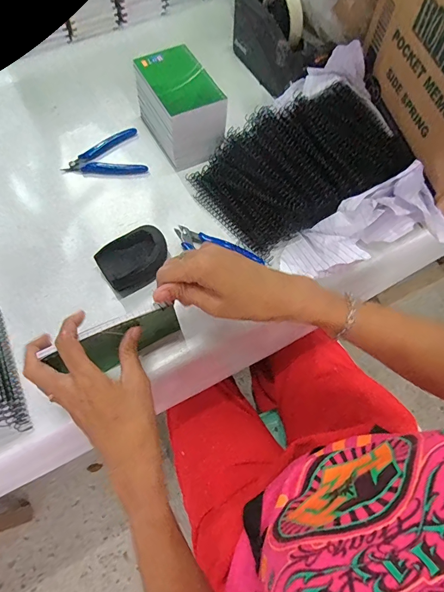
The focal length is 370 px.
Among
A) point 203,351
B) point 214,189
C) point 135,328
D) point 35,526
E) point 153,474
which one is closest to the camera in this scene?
point 153,474

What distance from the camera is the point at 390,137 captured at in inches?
19.17

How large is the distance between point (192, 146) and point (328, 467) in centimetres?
42.4

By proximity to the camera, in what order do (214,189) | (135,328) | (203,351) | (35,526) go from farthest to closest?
(35,526) → (214,189) → (203,351) → (135,328)

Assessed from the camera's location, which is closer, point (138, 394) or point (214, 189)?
point (138, 394)

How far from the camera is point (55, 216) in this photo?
0.490 metres

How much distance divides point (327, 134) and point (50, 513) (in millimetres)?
1130

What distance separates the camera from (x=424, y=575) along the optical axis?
0.654 ft

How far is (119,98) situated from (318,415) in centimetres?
57.9

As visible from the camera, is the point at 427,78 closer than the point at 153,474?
No

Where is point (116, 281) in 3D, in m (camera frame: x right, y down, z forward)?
(-0.127, -0.017, 0.442)

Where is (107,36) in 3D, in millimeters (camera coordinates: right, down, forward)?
(-206, -466, 660)

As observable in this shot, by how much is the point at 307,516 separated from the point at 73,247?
39.6 cm

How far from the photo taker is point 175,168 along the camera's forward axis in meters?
0.526

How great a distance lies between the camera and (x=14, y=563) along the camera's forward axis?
932mm

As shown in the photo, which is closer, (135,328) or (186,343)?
(135,328)

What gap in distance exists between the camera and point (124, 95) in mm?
583

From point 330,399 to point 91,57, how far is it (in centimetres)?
68.7

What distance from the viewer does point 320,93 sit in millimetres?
515

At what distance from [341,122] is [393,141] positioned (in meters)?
0.075

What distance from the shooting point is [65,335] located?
326 mm

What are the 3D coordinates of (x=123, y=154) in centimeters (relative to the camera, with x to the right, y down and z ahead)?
(-14.3, -20.5, 53.3)

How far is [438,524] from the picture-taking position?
224mm
